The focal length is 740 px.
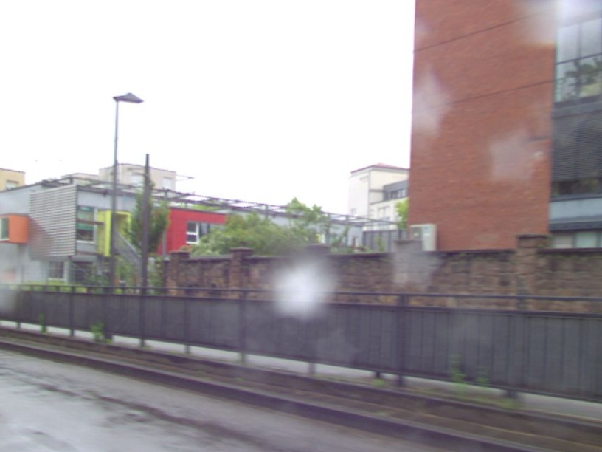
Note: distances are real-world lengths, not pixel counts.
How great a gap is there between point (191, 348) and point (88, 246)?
37.4m

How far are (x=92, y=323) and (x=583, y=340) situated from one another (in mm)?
9342

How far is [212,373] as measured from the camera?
30.0 ft

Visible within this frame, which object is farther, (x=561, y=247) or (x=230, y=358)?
(x=561, y=247)

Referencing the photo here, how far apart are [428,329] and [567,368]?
1.53 metres

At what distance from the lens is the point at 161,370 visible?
376 inches

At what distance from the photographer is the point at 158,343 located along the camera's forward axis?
11.3 m

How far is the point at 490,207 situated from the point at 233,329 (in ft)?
58.6

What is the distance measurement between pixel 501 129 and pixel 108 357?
62.0 ft

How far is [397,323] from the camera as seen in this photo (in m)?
7.98

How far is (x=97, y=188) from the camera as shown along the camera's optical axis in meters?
48.0

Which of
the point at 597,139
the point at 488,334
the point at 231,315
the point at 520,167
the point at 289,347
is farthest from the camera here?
the point at 520,167

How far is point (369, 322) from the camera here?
8341 millimetres

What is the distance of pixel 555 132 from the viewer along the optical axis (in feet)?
81.1

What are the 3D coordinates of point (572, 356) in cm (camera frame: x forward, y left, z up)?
(644, -232, -110)

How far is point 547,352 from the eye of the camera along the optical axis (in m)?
6.58

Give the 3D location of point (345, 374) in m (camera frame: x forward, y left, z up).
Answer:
(8.15, -0.49, -1.61)

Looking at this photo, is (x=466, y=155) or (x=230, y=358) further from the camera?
(x=466, y=155)

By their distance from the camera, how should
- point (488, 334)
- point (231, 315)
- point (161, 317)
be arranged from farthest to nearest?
point (161, 317) > point (231, 315) > point (488, 334)

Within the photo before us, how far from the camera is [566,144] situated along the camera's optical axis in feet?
80.1

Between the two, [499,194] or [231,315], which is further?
[499,194]

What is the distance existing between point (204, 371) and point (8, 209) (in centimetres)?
4042

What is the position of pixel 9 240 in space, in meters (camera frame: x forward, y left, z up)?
(48.10, 19.55, -0.93)
